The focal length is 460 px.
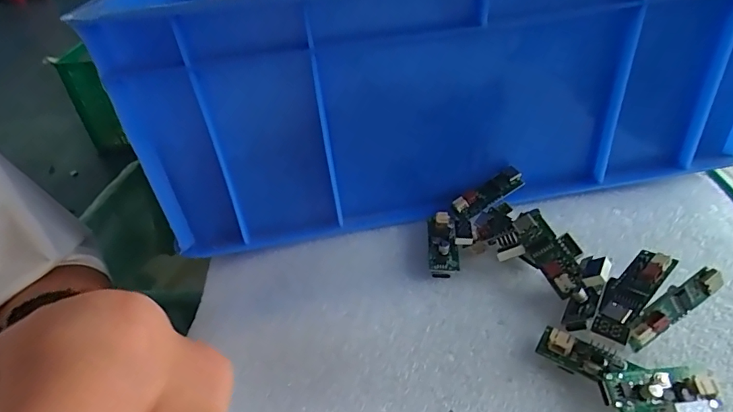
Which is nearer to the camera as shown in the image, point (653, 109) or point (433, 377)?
point (433, 377)

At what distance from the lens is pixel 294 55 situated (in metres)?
0.192

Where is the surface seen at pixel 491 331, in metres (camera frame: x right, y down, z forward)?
(0.051, 0.051, 0.186)

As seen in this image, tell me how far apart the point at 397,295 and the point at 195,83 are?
12.7 centimetres

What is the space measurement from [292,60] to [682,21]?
18.1 centimetres

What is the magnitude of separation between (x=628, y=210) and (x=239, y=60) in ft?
0.681

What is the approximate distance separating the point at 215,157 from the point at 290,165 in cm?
3.5

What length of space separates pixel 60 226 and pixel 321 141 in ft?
0.561

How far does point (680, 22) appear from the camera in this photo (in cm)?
21.5

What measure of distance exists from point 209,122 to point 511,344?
15.9cm

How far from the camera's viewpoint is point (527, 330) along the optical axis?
0.184 metres

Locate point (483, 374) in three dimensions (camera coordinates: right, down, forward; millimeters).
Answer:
(43, 62, 170)

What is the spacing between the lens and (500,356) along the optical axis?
175 millimetres

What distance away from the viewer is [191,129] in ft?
0.685

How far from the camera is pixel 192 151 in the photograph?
0.708 feet

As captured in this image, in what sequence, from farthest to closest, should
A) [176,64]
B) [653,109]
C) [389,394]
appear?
[653,109] → [176,64] → [389,394]

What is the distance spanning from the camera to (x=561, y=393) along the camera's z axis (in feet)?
0.532

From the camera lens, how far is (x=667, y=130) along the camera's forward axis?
26.1 cm

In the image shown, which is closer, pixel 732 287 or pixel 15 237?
pixel 732 287

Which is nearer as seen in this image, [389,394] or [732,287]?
[389,394]

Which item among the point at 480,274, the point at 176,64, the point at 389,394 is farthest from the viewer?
the point at 480,274

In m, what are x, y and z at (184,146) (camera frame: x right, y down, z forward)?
(-0.085, -0.028, 0.214)

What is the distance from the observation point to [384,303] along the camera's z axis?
205mm
